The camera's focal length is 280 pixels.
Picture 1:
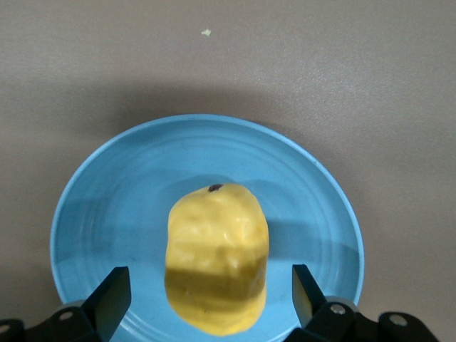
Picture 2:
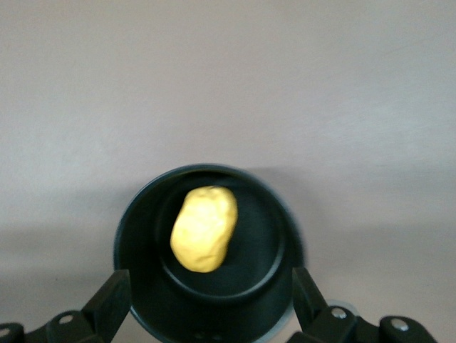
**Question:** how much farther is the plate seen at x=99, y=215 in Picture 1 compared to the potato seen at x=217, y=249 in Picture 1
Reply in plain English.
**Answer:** The additional distance from the camera to the plate seen at x=99, y=215 in Picture 1, beyond the potato seen at x=217, y=249 in Picture 1, is 43mm.

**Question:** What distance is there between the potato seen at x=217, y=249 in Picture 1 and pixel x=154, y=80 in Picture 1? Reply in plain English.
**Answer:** distance from the potato seen at x=217, y=249 in Picture 1 to pixel x=154, y=80 in Picture 1 is roughly 108mm

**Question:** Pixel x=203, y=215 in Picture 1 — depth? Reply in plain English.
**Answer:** The estimated depth of pixel x=203, y=215 in Picture 1 from the camera is 139mm.

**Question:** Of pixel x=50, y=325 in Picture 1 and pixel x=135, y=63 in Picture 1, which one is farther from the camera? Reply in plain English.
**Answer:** Given pixel x=135, y=63 in Picture 1 and pixel x=50, y=325 in Picture 1, the farther one from the lens is pixel x=135, y=63 in Picture 1.

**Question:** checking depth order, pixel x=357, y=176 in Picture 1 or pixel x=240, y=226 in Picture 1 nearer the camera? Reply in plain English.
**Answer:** Of the two, pixel x=357, y=176 in Picture 1 and pixel x=240, y=226 in Picture 1, the one nearest the camera is pixel x=240, y=226 in Picture 1.

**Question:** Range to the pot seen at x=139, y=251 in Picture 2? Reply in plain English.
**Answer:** The pot seen at x=139, y=251 in Picture 2 sits 289mm from the camera.

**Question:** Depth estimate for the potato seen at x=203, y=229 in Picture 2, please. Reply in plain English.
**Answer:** Measured from the camera, the potato seen at x=203, y=229 in Picture 2 is 273mm away.

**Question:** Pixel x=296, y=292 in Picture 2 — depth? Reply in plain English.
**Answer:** Along the camera's viewing axis, pixel x=296, y=292 in Picture 2 is 137mm out.

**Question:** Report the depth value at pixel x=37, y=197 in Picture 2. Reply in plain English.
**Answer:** The picture puts pixel x=37, y=197 in Picture 2 at a depth of 350mm.

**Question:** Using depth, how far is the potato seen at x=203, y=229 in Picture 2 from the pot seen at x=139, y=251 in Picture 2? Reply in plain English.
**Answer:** Taking depth into account, the potato seen at x=203, y=229 in Picture 2 and the pot seen at x=139, y=251 in Picture 2 are 76mm apart.

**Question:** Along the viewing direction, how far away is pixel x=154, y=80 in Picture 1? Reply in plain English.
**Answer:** The camera sees pixel x=154, y=80 in Picture 1 at a depth of 169mm.

